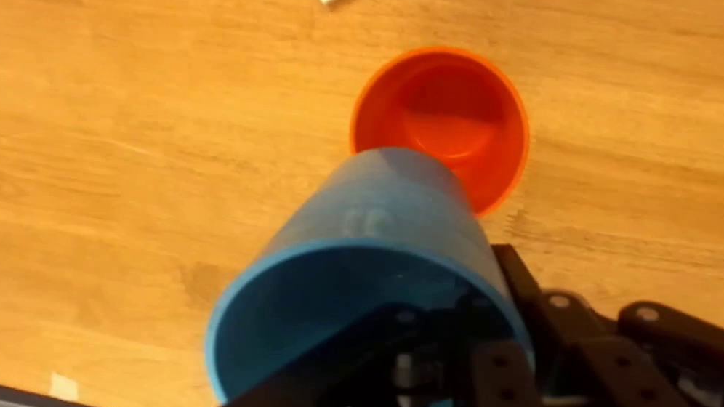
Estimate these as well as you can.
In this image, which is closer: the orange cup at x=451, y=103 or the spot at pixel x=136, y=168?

The orange cup at x=451, y=103.

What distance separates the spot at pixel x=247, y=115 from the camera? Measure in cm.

34.4cm.

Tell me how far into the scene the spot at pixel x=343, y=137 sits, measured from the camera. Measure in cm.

33.3cm.

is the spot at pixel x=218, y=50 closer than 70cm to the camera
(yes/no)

Yes.

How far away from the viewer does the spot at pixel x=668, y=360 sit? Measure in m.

0.108m.

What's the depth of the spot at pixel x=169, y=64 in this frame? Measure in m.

0.347m.

